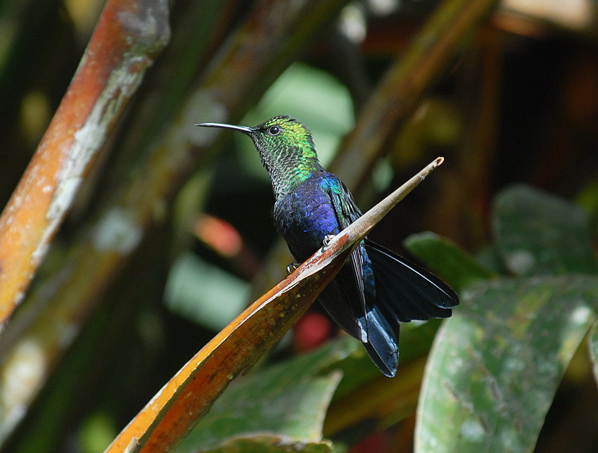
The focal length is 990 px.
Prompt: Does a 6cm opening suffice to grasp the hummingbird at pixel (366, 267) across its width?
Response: yes

